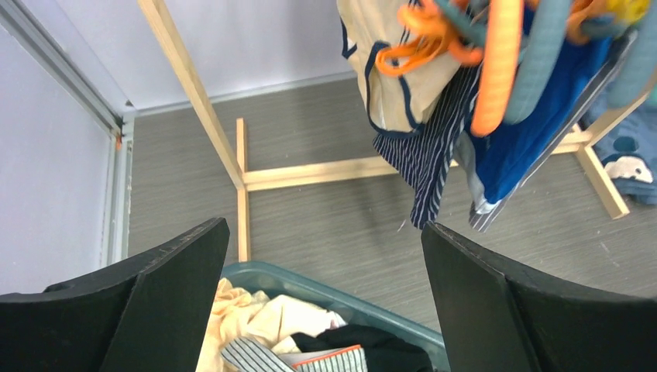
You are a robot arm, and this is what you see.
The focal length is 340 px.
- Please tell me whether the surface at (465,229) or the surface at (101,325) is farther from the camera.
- The surface at (465,229), by depth.
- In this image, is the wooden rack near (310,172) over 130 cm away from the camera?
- no
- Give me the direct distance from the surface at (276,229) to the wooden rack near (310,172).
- Around 10.7 cm.
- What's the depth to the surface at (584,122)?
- About 60.7 cm.
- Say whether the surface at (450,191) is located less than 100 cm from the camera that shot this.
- yes
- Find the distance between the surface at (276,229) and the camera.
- Its depth is about 53.1 cm.
